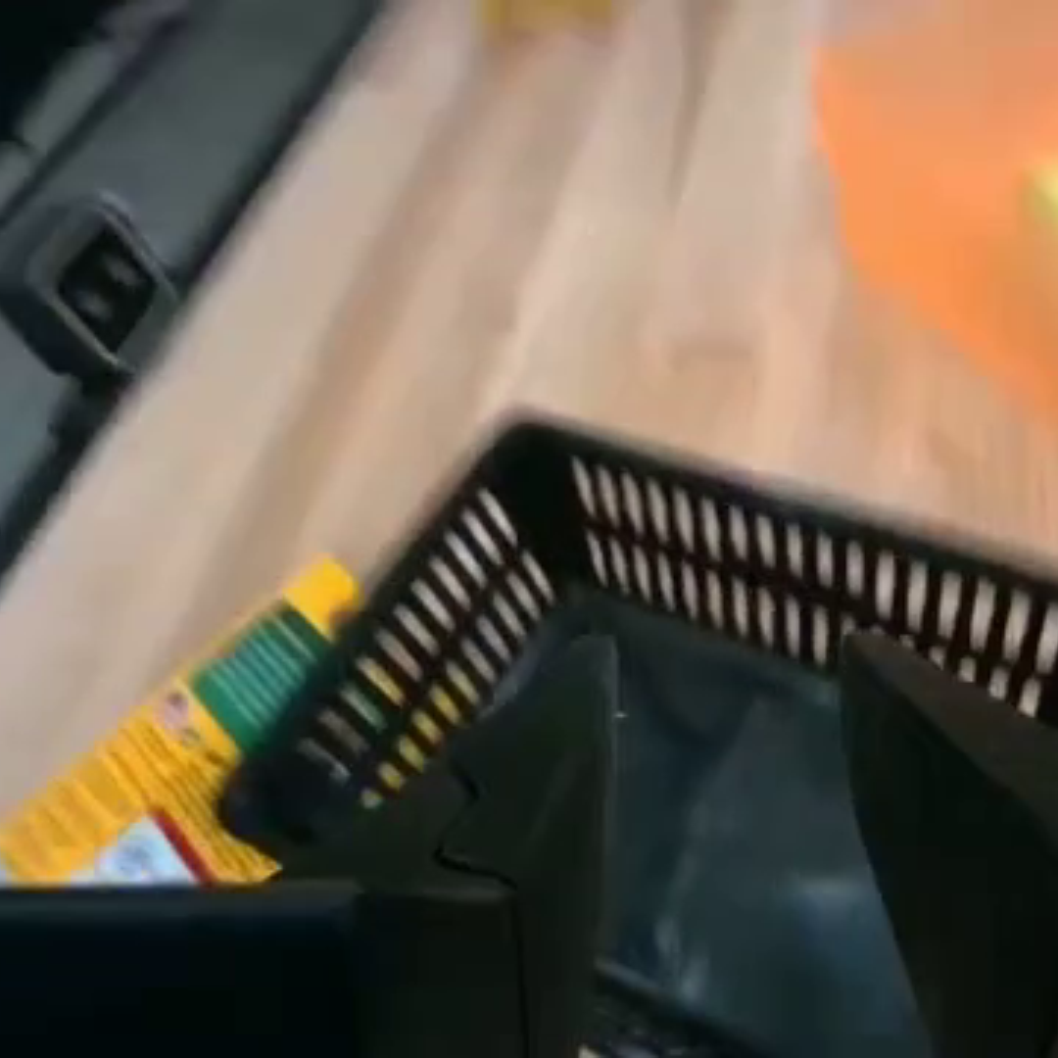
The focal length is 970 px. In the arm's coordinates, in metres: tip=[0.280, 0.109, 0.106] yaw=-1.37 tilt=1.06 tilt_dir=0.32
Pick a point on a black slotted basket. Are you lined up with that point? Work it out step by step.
Black slotted basket: at (589, 539)
Going straight down, the gripper lands at: (827, 969)
Error right in the image: about -0.047 m
Error up in the image: about 0.100 m
Image right, in the arm's axes = (cos(yaw), sin(yaw)) = (cos(-1.37), sin(-1.37)) = (0.199, -0.980)
Image up, in the arm's axes = (-sin(yaw), cos(yaw)) = (0.980, 0.199)
Move = error right * image right + error up * image up = -0.047 * (0.199, -0.980) + 0.100 * (0.980, 0.199) = (0.089, 0.066) m
New position = tip + move = (0.280, 0.109) + (0.089, 0.066) = (0.369, 0.175) m
Distance to move = sqrt(0.089^2 + 0.066^2) = 0.111 m
Lined up (within 0.02 m)? 0.111 >= 0.02, so no
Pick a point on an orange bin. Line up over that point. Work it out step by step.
Orange bin: at (968, 86)
Going straight down, the gripper lands at: (827, 969)
Error right in the image: about 0.093 m
Error up in the image: about 0.323 m
Image right, in the arm's axes = (cos(yaw), sin(yaw)) = (cos(-1.37), sin(-1.37)) = (0.199, -0.980)
Image up, in the arm's axes = (-sin(yaw), cos(yaw)) = (0.980, 0.199)
Move = error right * image right + error up * image up = 0.093 * (0.199, -0.980) + 0.323 * (0.980, 0.199) = (0.335, -0.027) m
New position = tip + move = (0.280, 0.109) + (0.335, -0.027) = (0.615, 0.082) m
Distance to move = sqrt(0.335^2 + (-0.027)^2) = 0.336 m
Lined up before moving (within 0.02 m)? 0.336 >= 0.02, so no
